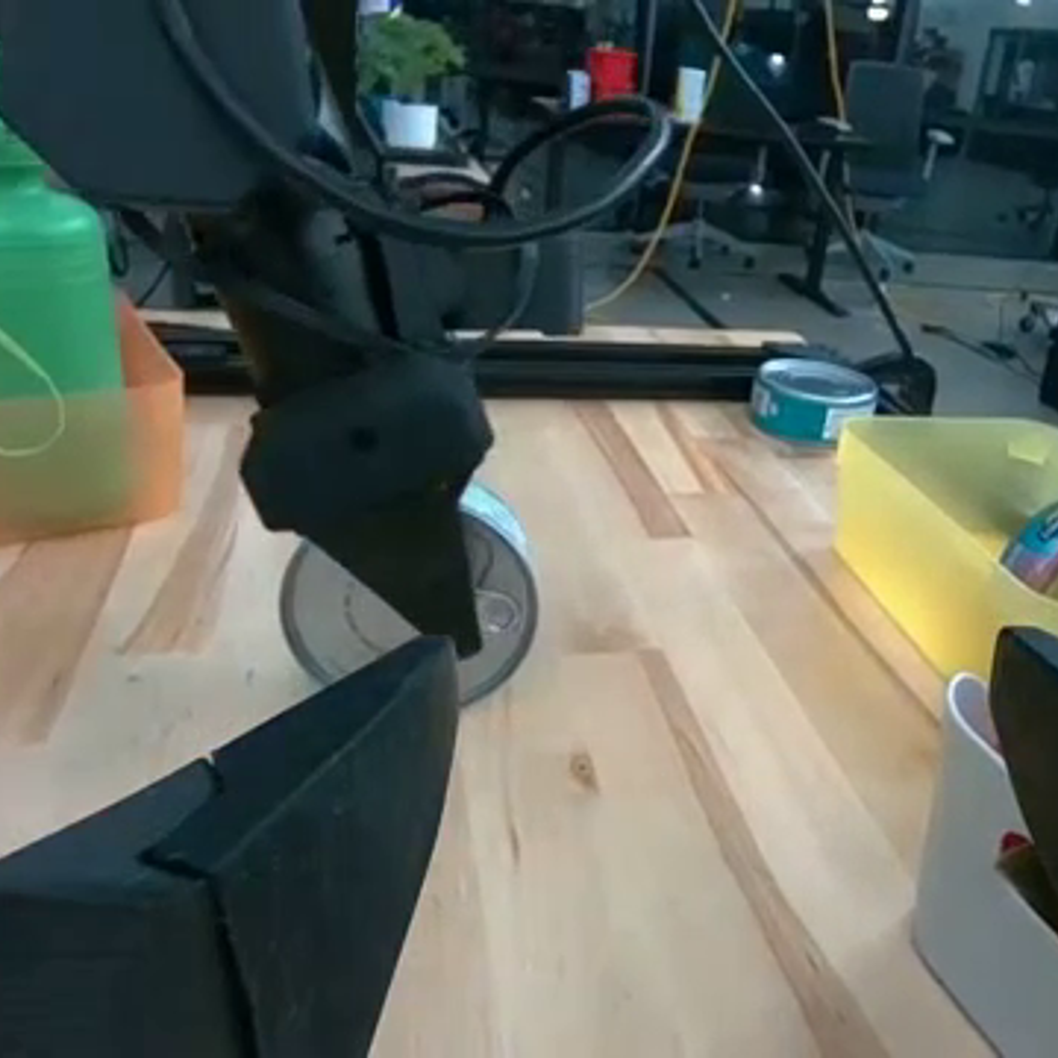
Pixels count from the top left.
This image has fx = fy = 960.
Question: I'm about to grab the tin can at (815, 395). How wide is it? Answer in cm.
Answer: 8.2 centimetres.

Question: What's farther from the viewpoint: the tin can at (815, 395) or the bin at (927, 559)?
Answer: The tin can.

